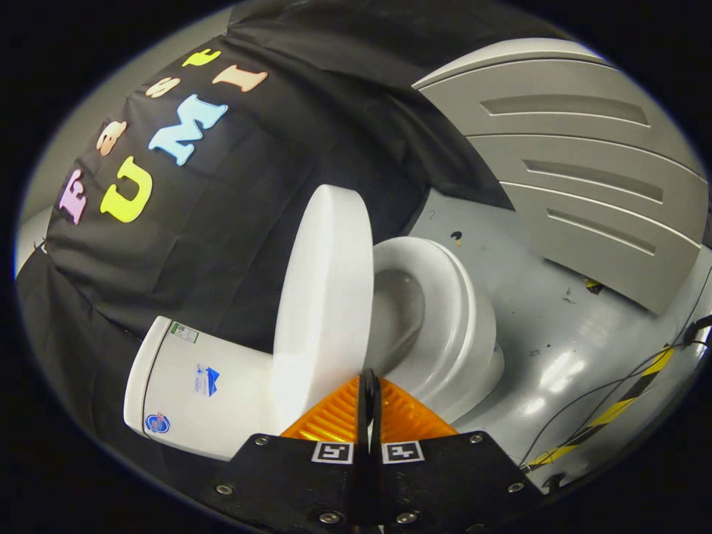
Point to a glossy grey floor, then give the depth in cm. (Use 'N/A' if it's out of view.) x=559, y=348, 41.1 cm
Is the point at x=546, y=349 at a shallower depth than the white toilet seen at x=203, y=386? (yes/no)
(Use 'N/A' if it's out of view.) No.
